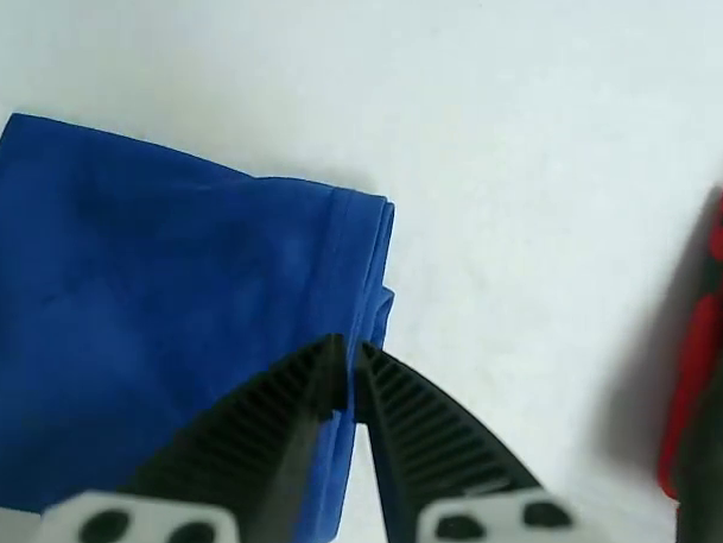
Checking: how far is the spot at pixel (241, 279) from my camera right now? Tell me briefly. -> Roughly 21 cm from the viewpoint.
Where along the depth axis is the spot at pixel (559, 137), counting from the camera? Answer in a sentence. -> The depth is 23 cm.
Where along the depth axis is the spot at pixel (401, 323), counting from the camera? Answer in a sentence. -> It's roughly 22 cm from the lens.
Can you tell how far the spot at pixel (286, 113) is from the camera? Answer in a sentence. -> Its depth is about 23 cm.
